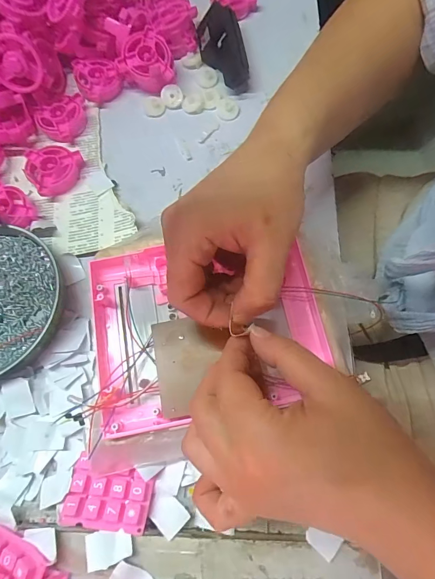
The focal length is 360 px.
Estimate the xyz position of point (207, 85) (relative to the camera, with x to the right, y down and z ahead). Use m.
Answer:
(-0.011, -0.218, 0.382)

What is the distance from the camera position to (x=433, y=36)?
0.862 feet

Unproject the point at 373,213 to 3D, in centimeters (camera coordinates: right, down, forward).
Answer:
(18.0, -8.8, 41.1)

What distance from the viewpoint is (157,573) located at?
0.235 metres

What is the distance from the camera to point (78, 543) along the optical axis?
0.243 metres

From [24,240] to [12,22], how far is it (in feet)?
0.754

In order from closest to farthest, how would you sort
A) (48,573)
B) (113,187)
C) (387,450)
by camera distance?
1. (387,450)
2. (48,573)
3. (113,187)

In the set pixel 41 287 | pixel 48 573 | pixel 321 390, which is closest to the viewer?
pixel 321 390

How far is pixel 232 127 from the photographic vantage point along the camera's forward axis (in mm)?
368

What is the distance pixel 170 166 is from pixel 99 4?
20.5 cm

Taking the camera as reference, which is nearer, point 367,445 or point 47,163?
point 367,445

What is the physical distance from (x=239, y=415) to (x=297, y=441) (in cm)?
2.8

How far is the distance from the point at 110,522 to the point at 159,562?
42mm

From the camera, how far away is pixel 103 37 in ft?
1.214

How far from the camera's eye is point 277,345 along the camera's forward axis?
0.654 feet

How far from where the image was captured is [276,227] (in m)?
0.193

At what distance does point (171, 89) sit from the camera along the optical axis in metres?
0.376

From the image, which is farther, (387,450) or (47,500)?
(47,500)

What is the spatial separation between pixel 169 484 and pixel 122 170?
28.4 centimetres

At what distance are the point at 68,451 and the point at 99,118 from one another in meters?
0.325

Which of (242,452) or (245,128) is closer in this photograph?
(242,452)

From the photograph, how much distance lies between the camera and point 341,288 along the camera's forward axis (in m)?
0.270

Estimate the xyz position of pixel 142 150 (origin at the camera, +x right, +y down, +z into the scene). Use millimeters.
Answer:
(-76, -142, 363)
